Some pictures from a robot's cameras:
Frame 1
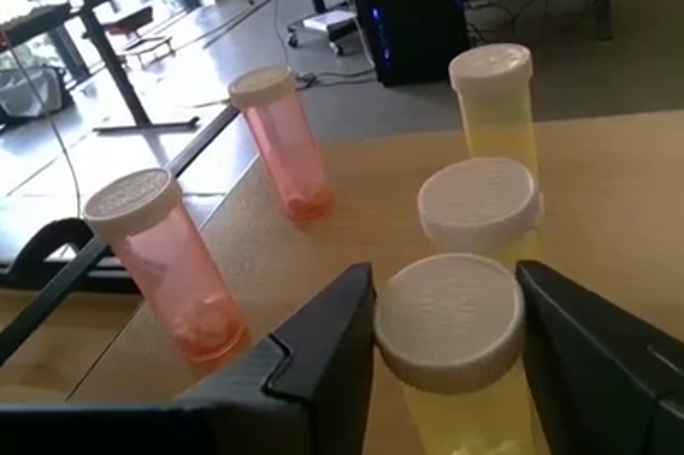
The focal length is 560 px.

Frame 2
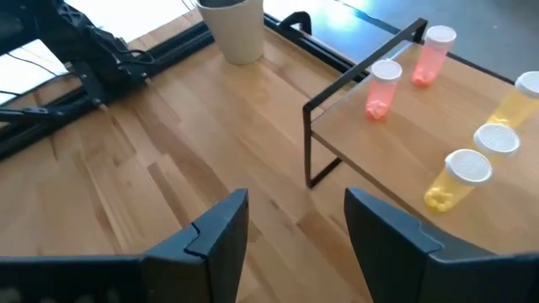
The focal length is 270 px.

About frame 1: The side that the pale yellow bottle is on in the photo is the right.
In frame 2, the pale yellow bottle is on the right.
